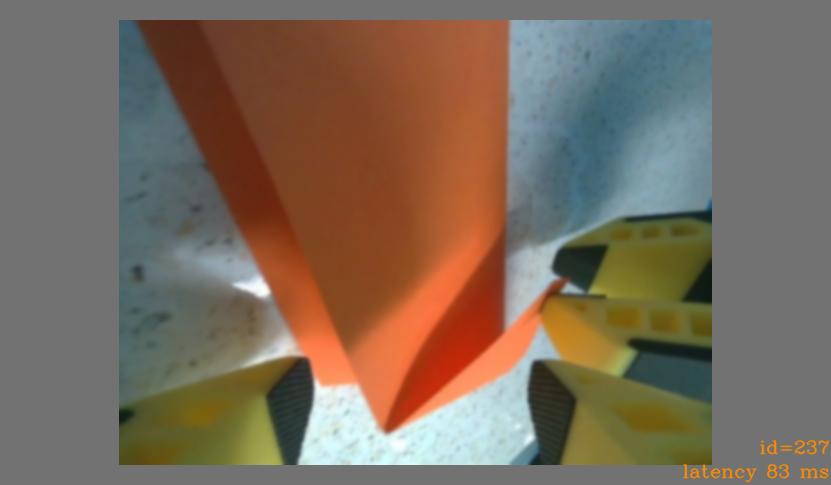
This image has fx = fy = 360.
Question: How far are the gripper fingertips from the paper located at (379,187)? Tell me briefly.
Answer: roughly 0.052m

